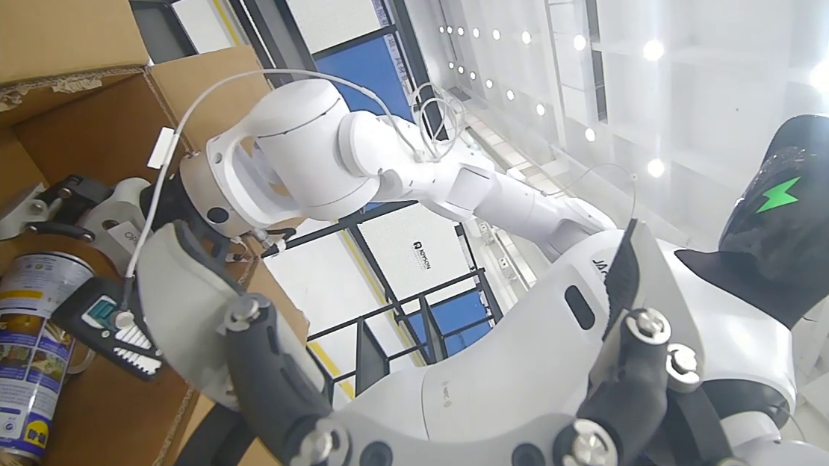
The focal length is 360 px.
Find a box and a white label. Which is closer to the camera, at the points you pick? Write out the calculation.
Box: pixel (89, 452), depth: about 21.5 cm
White label: pixel (165, 143), depth: about 24.0 cm
Comparison: 21.5 < 24.0
Answer: box
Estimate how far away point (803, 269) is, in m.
0.41
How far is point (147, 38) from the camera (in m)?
0.92
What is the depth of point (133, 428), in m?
0.23
